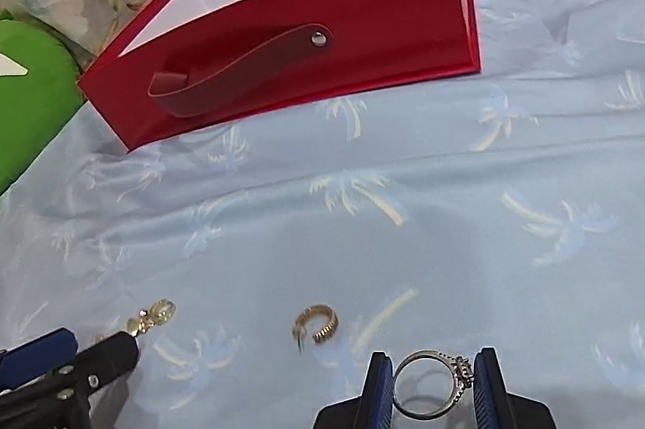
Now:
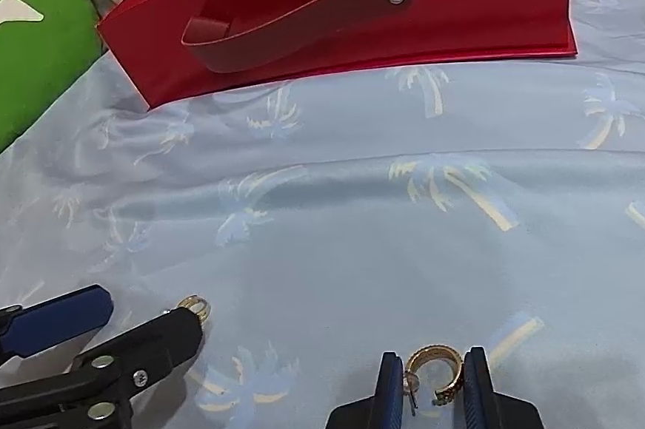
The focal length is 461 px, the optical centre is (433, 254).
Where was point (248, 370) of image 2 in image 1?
[204, 347]
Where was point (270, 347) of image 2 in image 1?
[220, 328]
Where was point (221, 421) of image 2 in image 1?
[184, 386]
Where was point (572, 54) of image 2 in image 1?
[477, 70]
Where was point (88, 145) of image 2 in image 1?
[78, 187]
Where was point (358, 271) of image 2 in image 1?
[285, 266]
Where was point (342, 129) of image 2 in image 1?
[281, 157]
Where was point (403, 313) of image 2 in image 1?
[316, 293]
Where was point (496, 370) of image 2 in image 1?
[380, 329]
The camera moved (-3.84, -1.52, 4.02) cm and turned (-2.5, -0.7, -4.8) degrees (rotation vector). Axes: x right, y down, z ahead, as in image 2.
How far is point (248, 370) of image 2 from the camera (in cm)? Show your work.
Same point in image 1: (204, 347)
Lens distortion: too large to triangulate
Estimated depth ~ 14.3 cm
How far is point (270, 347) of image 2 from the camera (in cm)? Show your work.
Same point in image 1: (220, 328)
Lens distortion: too large to triangulate
Estimated depth ~ 14.9 cm
